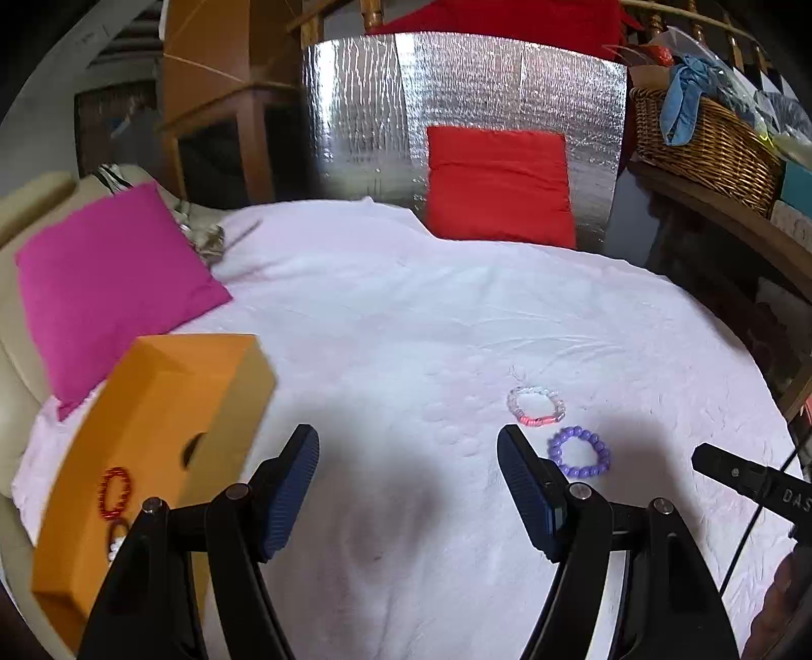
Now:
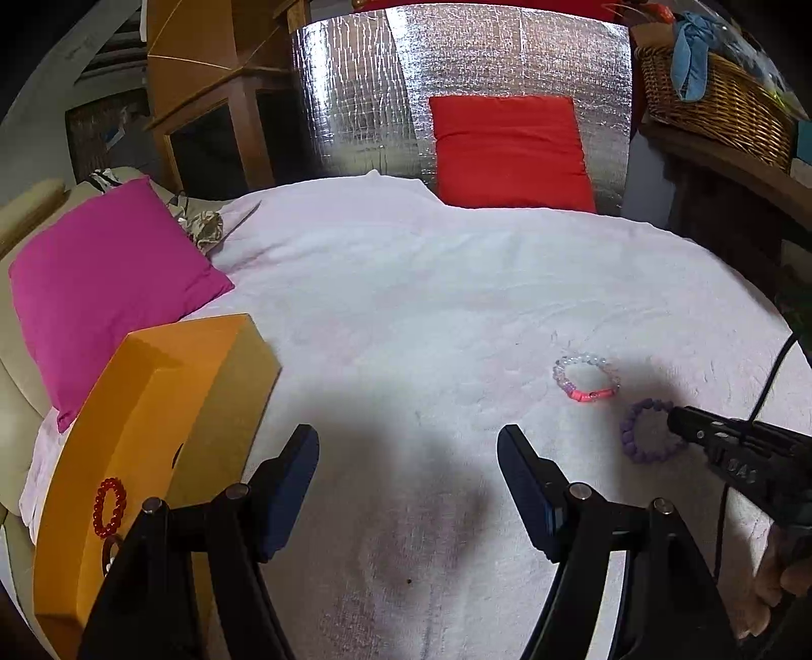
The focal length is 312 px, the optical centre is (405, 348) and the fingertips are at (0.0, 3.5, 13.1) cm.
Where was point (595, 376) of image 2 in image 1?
[544, 405]
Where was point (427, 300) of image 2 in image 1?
[405, 329]
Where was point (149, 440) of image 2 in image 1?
[156, 437]
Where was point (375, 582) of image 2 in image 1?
[348, 558]
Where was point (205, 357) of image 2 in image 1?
[213, 369]
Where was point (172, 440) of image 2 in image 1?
[179, 439]
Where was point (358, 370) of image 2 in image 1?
[340, 388]
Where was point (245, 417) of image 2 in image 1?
[247, 423]
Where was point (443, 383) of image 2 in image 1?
[412, 403]
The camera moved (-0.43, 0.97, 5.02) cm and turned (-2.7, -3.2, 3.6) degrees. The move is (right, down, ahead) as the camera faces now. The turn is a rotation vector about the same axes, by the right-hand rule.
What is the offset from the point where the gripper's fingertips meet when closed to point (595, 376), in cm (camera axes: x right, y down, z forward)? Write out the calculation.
Same point in image 1: (544, 405)
Lens distortion: too large to triangulate
Estimated depth ≈ 21.7 cm
Right of the camera ≈ 15.3 cm
Down from the camera ≈ 2.3 cm
Offset = (right, down, depth) − fingertips = (15.3, 2.3, 21.7) − (0.0, 3.5, 13.1) = (15.3, -1.2, 8.6) cm
Between the fingers? no
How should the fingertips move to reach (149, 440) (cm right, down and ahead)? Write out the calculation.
Same point in image 1: (156, 437)
Lens distortion: too large to triangulate
Estimated depth ≈ 20.9 cm
Right of the camera ≈ -24.0 cm
Down from the camera ≈ 8.7 cm
Offset = (right, down, depth) − fingertips = (-24.0, 8.7, 20.9) − (0.0, 3.5, 13.1) = (-24.0, 5.2, 7.8) cm
Between the fingers? no
